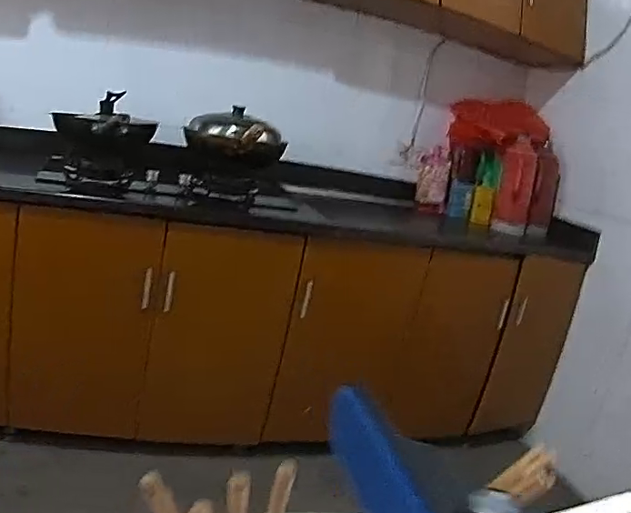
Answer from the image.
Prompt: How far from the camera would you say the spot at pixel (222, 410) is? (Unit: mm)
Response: 1574 millimetres

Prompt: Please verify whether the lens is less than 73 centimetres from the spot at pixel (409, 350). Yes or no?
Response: no

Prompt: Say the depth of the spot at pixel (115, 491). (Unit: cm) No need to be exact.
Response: 134 centimetres

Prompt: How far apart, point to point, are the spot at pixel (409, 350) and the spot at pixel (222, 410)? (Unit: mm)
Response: 604 millimetres

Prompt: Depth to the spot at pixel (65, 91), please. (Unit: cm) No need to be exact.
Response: 167 centimetres

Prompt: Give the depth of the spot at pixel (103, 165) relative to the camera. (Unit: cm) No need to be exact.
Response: 148 centimetres

